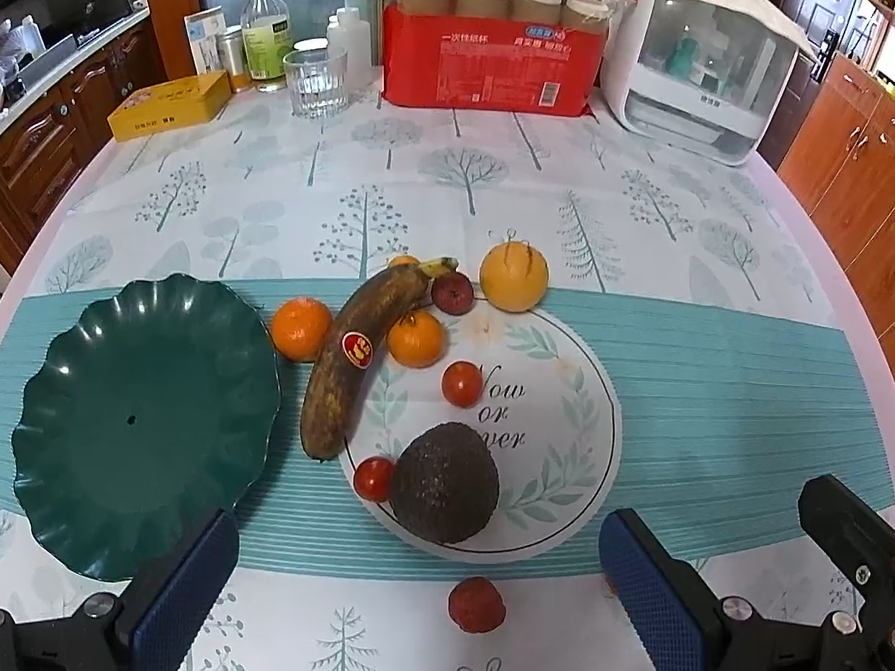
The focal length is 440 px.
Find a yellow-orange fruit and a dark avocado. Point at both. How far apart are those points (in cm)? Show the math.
Yellow-orange fruit: pixel (513, 276), depth ≈ 30.4 cm
Dark avocado: pixel (445, 492), depth ≈ 22.0 cm
Offset in the image plane ≈ 14.4 cm
Depth offset = 30.4 − 22.0 = 8.4 cm
Total distance = √(offset in the image plane² + depth offset²) = √(14.4² + 8.4²) = 16.7 cm
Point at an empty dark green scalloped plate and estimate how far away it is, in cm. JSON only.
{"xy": [142, 420], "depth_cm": 28.2}
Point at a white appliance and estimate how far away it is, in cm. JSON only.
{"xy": [696, 69], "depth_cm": 39.0}
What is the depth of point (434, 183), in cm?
41.9
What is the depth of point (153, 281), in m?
0.321
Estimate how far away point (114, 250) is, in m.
0.377
